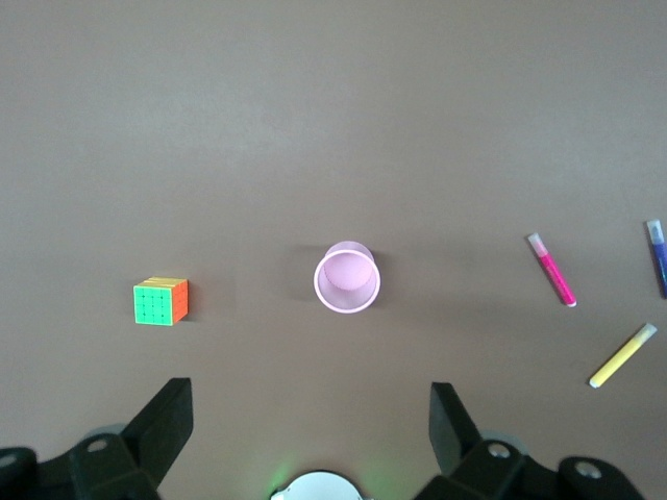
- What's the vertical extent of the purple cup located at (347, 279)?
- 96 millimetres.
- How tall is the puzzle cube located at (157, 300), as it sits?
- 58 millimetres.
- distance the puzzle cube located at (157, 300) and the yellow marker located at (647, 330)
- 761 millimetres.
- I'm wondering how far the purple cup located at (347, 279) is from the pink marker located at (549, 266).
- 311 millimetres.
